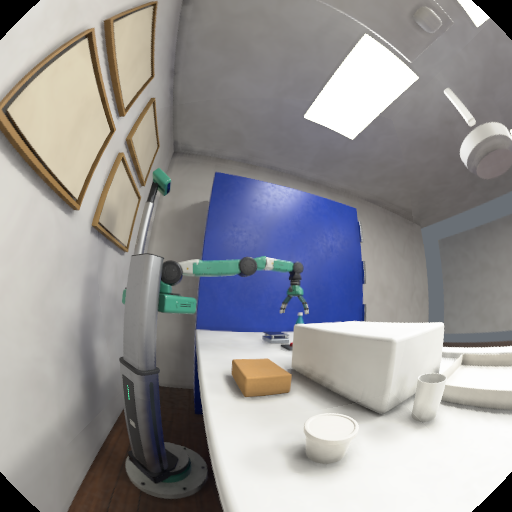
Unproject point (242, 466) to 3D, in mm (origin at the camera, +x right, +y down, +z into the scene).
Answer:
(-19, 298, 173)

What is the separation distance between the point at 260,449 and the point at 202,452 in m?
1.228

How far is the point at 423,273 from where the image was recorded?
3.690 metres

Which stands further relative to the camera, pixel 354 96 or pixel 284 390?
pixel 354 96

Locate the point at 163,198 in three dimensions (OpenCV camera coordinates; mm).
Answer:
(-1162, -722, 2281)

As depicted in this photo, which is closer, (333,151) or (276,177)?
(333,151)

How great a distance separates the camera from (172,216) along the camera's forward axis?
7.459ft

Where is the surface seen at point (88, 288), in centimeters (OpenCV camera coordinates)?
(-91.7, 17.8, 82.7)

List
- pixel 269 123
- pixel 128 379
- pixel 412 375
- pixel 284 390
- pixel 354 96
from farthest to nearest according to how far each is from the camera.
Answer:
1. pixel 269 123
2. pixel 354 96
3. pixel 128 379
4. pixel 284 390
5. pixel 412 375

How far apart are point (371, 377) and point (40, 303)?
1060 millimetres

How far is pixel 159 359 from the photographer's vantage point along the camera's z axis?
1.878 m

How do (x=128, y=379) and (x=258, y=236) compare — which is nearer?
(x=128, y=379)

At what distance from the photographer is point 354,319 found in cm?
203.9

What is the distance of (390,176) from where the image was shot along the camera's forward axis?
101.14 inches

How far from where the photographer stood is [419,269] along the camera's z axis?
143.59 inches

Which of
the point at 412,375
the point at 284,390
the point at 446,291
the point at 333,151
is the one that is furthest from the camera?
the point at 446,291

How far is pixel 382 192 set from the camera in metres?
3.045

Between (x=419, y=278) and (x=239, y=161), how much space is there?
14.905 feet

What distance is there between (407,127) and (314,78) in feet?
4.259

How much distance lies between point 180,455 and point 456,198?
5.405 meters

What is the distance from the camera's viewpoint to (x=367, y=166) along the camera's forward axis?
247.8 cm

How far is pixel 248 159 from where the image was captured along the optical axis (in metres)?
2.666

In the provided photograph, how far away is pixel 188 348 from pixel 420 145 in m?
3.885
